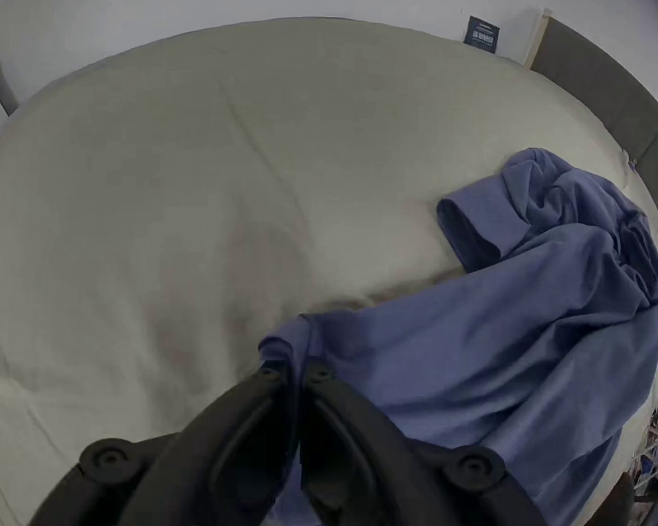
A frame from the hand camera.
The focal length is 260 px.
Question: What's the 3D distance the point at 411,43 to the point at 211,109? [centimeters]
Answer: I'd say 55.6 centimeters.

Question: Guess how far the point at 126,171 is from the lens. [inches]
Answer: Approximately 6.3 inches.

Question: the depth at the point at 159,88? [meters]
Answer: The depth is 0.240 meters.

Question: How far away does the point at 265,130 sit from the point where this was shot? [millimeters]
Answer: That's 194 millimeters.

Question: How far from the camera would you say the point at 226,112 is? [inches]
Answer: 8.1 inches from the camera.

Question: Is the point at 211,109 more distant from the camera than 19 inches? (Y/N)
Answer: N

